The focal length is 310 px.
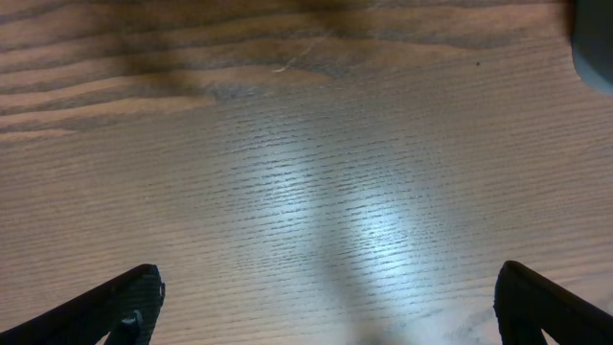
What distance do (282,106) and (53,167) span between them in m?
0.130

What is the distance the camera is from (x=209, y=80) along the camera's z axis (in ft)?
0.518

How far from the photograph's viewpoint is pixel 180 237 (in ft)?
0.629

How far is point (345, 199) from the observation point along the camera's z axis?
0.191 m

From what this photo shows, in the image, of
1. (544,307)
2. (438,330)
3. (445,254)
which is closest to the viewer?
(544,307)

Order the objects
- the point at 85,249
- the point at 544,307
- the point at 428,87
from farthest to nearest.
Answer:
the point at 85,249, the point at 428,87, the point at 544,307

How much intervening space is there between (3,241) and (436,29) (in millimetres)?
272

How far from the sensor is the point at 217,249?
19.8 centimetres

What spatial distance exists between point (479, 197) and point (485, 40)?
0.310 feet

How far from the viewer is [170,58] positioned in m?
0.152

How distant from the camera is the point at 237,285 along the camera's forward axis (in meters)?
0.210

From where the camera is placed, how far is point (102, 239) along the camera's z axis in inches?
7.40

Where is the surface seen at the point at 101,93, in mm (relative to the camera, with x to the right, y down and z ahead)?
(-105, -40, 156)

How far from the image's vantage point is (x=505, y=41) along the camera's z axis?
0.533 feet

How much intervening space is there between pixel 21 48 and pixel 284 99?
126 millimetres

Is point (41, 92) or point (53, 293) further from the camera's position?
point (53, 293)

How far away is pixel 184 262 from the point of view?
0.653ft

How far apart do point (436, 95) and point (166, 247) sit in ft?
0.605

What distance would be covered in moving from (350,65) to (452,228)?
12.7 cm

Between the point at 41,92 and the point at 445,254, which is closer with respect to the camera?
the point at 41,92

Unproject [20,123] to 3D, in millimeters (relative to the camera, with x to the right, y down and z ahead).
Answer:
(-148, -26, 158)

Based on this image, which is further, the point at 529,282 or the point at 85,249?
the point at 85,249

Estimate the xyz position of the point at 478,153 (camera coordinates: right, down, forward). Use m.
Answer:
(0.102, -0.012, 0.186)
